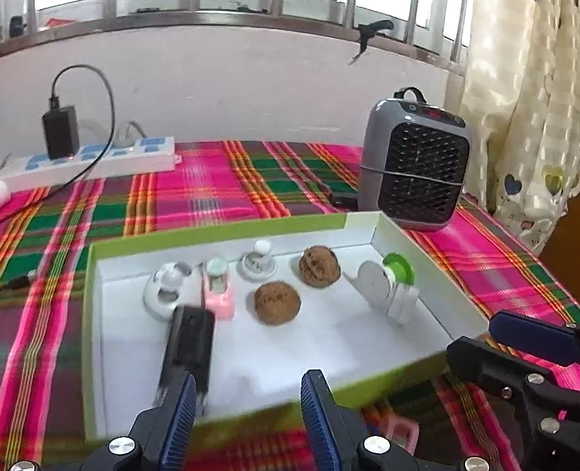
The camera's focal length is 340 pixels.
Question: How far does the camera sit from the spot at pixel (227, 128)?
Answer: 581 mm

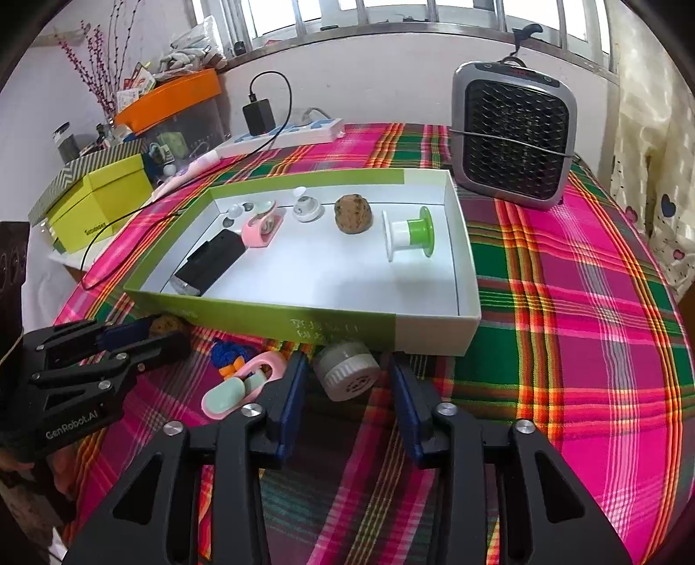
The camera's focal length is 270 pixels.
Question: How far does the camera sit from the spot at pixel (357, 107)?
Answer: 471 mm

